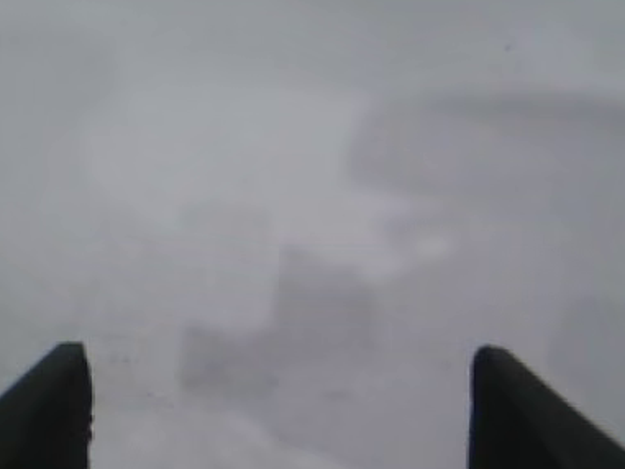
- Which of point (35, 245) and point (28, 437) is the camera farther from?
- Point (35, 245)
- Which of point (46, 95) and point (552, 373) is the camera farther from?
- Point (46, 95)
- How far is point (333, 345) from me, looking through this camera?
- Around 26.3 centimeters
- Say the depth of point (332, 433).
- Around 26.2 centimeters
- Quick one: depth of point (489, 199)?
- Around 25.2 centimeters
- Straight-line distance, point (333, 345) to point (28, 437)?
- Around 17.3 centimeters
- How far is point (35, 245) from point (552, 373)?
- Around 17.4 centimeters
